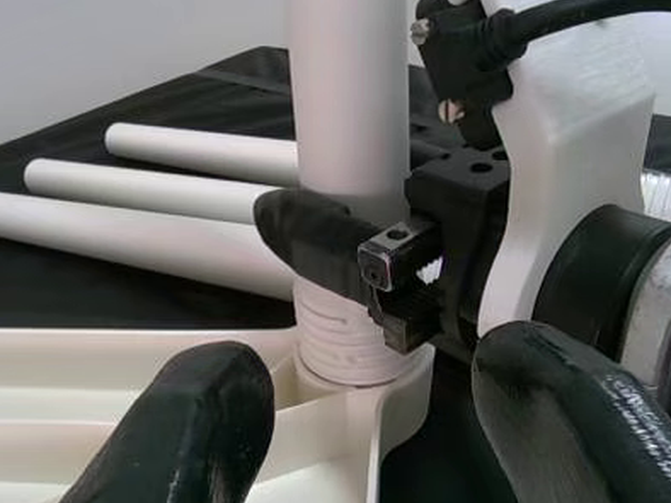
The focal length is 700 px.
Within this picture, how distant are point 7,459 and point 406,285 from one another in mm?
157

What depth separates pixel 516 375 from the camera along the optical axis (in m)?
0.088

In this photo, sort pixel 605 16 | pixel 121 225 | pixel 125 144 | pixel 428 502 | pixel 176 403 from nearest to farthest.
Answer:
1. pixel 176 403
2. pixel 605 16
3. pixel 428 502
4. pixel 121 225
5. pixel 125 144

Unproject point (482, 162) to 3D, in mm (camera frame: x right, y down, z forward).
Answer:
(39, -23, 184)

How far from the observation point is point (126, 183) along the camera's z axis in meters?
0.421

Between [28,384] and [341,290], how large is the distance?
160mm

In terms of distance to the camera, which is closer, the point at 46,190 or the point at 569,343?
the point at 569,343

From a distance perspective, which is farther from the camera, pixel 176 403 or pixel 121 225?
pixel 121 225

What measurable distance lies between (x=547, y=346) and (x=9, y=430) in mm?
211

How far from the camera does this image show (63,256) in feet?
1.309

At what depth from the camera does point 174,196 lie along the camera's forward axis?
0.401 metres

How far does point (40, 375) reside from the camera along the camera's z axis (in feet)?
0.929

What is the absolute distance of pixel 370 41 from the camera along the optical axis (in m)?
0.188

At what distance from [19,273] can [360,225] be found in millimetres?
266

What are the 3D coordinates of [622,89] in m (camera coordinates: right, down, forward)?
(0.067, -0.038, 0.165)

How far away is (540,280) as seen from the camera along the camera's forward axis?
16.7cm

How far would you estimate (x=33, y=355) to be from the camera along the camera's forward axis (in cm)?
27.9

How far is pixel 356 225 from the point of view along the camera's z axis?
0.650 feet

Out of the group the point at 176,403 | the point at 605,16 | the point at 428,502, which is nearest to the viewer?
the point at 176,403

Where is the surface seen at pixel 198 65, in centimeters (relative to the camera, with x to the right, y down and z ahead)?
(-15.0, -20.3, 76.7)

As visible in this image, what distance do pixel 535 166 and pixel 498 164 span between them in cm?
2.4

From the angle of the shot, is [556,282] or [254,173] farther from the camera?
[254,173]

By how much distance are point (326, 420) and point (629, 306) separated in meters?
0.121
